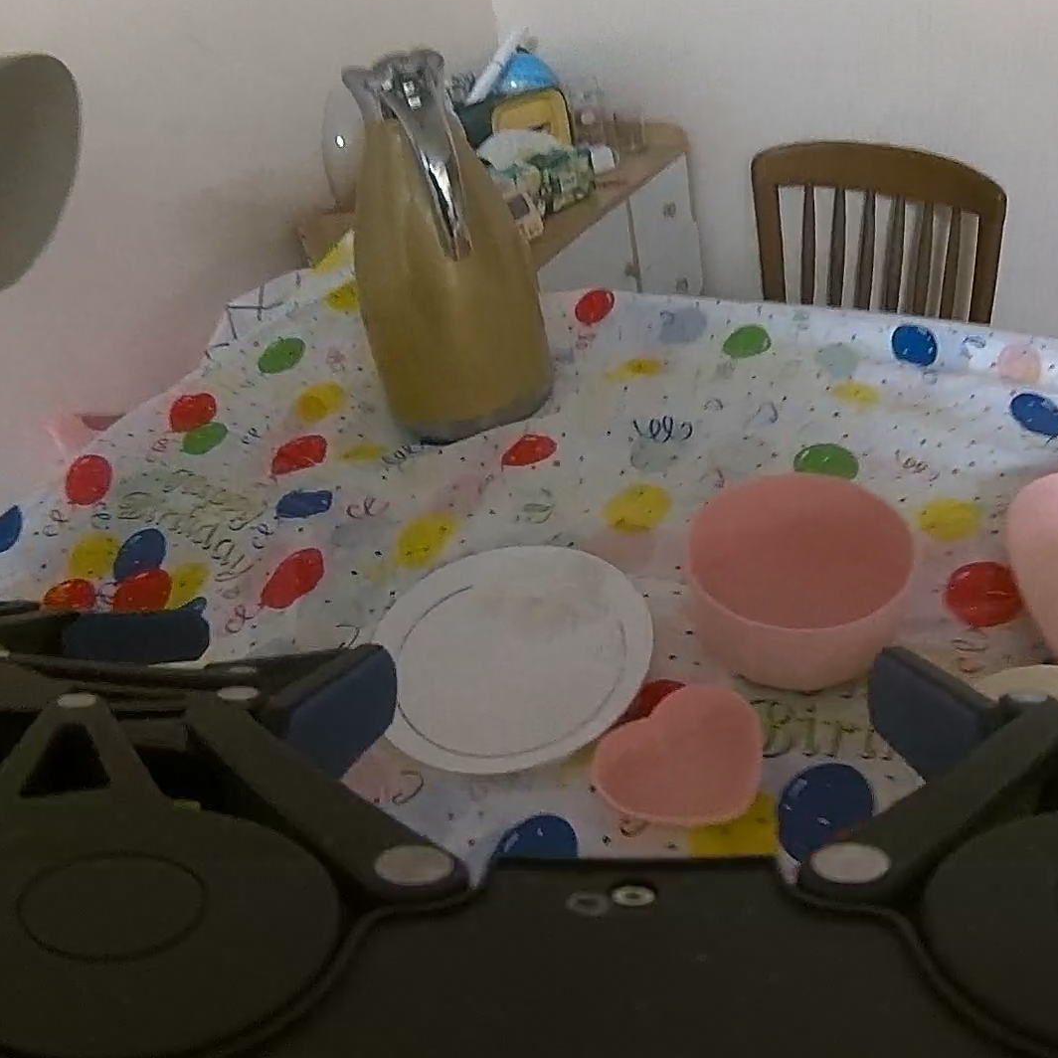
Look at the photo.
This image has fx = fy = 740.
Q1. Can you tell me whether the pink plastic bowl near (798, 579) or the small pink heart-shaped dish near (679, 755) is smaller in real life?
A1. The small pink heart-shaped dish

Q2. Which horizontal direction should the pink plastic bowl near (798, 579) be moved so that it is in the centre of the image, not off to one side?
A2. Left

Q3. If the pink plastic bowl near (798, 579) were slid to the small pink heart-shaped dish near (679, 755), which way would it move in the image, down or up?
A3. Down

